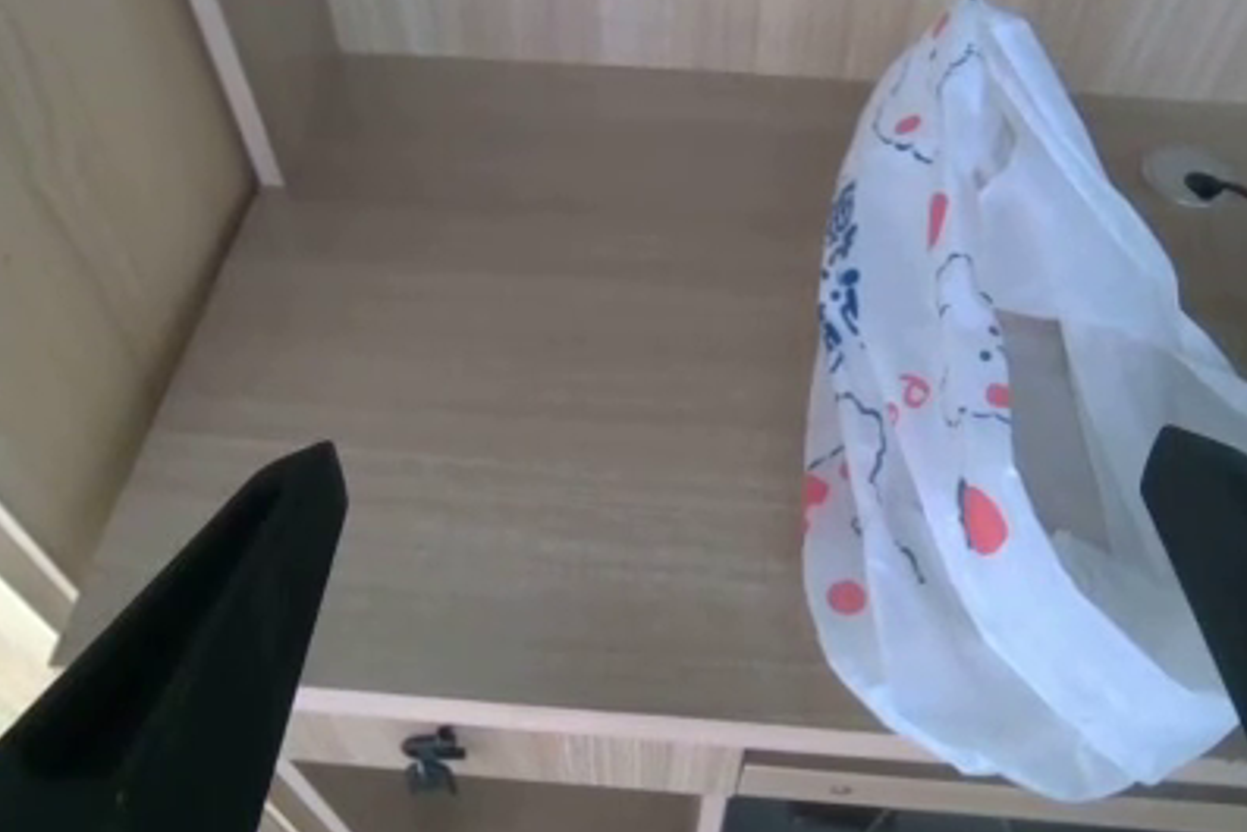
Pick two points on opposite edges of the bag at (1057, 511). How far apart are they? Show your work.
Real size ≈ 27.1 cm
Edge pixels: (829, 217), (1227, 731)
Apparent size = √((1227 - 829)² + (731 - 217)²) = 650 px
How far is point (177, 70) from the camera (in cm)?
53.1
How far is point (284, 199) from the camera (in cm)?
61.4
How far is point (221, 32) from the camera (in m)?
0.536
